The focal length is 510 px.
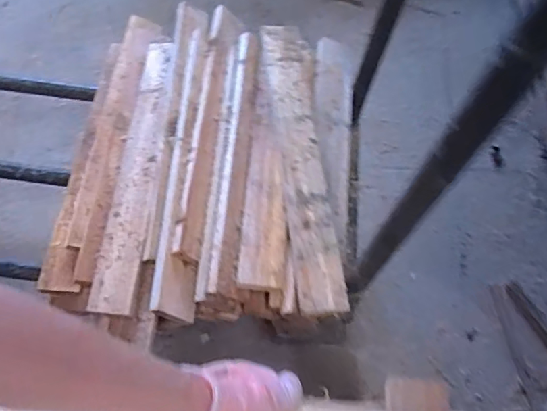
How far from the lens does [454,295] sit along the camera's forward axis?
1051mm

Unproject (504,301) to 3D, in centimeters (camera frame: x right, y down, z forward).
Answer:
(47.2, 19.6, 105.0)

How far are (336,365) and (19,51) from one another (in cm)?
101.3

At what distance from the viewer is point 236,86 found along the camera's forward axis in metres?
0.838

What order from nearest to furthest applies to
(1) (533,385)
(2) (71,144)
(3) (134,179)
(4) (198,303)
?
1. (4) (198,303)
2. (3) (134,179)
3. (1) (533,385)
4. (2) (71,144)

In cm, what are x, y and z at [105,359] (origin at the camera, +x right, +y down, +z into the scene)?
(-10.6, 9.7, 32.4)

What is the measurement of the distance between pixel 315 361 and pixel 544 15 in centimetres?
80.5

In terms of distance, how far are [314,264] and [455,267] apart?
1.669ft

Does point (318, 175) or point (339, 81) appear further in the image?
point (339, 81)

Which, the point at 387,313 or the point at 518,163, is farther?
the point at 518,163

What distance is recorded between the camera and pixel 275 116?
0.811 m

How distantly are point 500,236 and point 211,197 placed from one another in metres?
0.698

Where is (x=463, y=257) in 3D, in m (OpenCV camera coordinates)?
(0.407, 0.112, 1.100)

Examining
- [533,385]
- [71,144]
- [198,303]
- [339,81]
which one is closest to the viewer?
[198,303]

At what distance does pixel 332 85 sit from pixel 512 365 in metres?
0.642

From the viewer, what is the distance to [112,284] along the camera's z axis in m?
0.713

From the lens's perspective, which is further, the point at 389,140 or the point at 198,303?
the point at 389,140

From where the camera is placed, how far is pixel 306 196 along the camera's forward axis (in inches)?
29.22

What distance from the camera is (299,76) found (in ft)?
2.765

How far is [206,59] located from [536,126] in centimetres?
84.2

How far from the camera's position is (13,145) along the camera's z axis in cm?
114.4

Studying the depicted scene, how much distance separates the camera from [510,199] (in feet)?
3.857

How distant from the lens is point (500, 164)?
1.209 m
